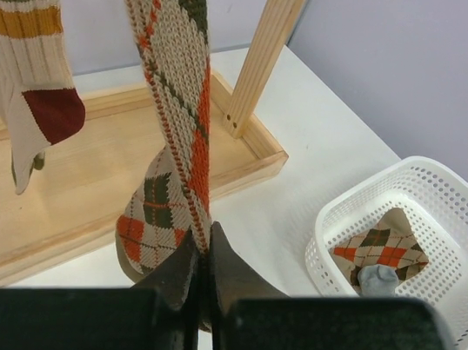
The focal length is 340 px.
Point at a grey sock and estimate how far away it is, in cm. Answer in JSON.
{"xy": [377, 280], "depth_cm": 48.7}
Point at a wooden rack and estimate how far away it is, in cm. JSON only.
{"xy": [268, 56], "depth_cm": 48.8}
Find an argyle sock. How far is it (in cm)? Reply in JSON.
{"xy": [177, 107], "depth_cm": 10.4}
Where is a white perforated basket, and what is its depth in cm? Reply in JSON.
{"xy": [446, 212], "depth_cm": 60.8}
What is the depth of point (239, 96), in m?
0.573
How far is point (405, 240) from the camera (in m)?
0.529
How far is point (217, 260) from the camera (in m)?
0.101
